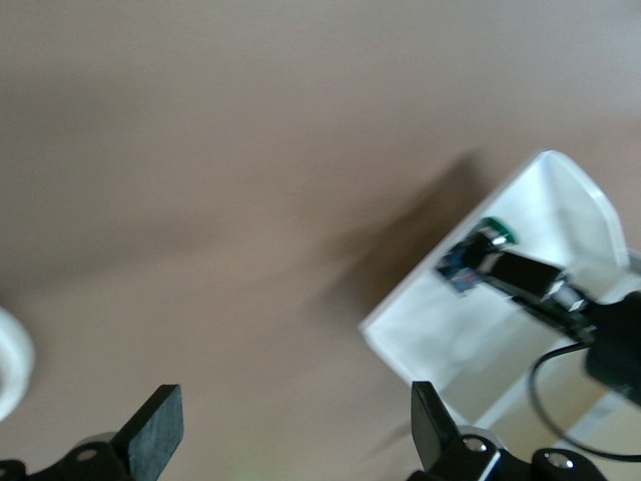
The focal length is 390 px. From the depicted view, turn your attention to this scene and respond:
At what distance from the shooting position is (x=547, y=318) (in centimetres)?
34.1

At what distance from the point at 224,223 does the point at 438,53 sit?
262 millimetres

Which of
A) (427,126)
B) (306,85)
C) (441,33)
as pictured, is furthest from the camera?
(427,126)

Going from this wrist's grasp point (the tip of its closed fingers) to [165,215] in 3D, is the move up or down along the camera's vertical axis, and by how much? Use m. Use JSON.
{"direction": "up", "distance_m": 0.088}

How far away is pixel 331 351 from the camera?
1.647 feet

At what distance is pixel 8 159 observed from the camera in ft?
0.91

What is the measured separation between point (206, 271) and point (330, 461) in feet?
1.39

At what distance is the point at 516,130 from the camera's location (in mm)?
457

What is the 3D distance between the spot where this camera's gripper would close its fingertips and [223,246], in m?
0.23

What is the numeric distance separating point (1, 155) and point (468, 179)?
0.44 meters

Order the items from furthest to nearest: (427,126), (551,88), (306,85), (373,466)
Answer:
(373,466) → (551,88) → (427,126) → (306,85)

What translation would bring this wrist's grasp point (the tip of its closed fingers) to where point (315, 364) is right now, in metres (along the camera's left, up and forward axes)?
(0.000, -0.092, 0.337)

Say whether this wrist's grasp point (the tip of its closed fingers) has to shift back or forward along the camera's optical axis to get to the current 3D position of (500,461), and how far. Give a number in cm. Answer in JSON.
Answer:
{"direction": "back", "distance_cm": 6.5}

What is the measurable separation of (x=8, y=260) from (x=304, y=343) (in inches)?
11.98

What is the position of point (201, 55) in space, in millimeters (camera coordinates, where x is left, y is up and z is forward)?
(93, 144, 294)

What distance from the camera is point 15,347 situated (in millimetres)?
327

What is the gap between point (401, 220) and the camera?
1.474 feet

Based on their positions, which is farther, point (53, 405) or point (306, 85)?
point (53, 405)

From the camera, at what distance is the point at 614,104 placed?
1.657 feet

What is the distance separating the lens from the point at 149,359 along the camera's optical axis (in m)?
0.40

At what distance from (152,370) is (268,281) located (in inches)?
6.04

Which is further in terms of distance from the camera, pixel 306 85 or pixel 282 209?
pixel 282 209

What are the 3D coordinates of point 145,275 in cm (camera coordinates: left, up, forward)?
(16.4, -2.8, 35.6)

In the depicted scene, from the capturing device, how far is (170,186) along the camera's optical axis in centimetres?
33.0

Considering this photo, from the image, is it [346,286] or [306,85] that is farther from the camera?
[346,286]

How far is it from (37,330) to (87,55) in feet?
0.77

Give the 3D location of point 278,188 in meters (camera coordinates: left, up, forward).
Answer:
(0.043, 0.053, 0.370)
